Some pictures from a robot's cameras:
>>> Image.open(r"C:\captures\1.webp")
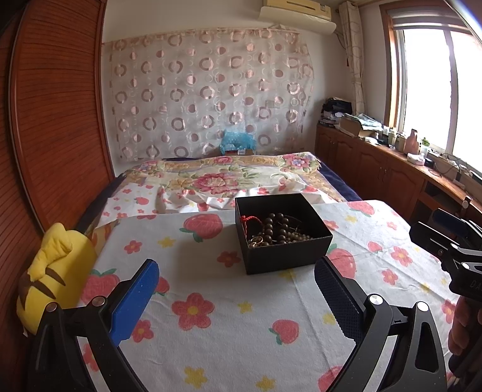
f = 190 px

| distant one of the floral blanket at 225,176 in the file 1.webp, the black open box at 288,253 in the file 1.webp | the floral blanket |
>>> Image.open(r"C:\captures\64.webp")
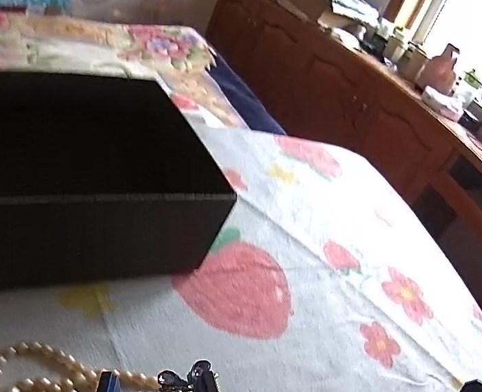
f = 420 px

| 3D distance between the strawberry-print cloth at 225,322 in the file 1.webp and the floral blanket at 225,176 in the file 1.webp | 42.8 in |
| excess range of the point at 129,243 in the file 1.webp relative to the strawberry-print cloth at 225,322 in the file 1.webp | 4.5 in |
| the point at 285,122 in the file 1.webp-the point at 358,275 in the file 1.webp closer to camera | the point at 358,275 in the file 1.webp |
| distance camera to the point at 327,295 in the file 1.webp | 3.4 in |
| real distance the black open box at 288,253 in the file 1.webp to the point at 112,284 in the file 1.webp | 10.6 in |
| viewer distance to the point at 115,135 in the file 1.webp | 70.8 in |
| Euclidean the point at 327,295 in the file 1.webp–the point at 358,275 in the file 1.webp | 9.0 in |
